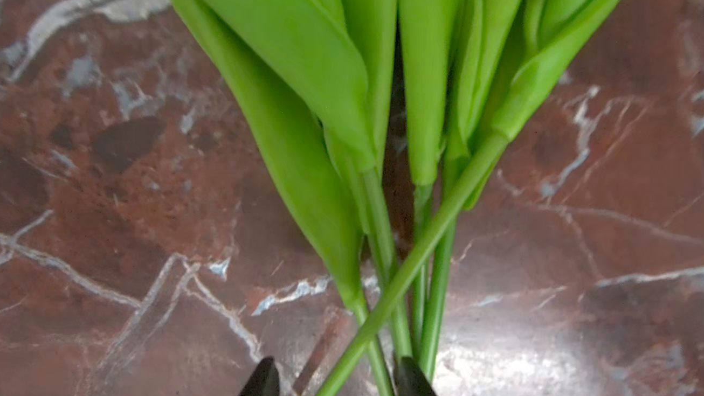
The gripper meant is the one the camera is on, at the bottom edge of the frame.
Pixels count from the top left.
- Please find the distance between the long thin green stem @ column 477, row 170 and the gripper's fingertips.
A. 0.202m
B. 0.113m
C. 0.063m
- C
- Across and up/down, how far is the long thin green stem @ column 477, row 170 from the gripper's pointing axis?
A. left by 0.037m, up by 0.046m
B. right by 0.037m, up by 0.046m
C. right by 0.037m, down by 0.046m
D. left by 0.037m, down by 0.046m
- B
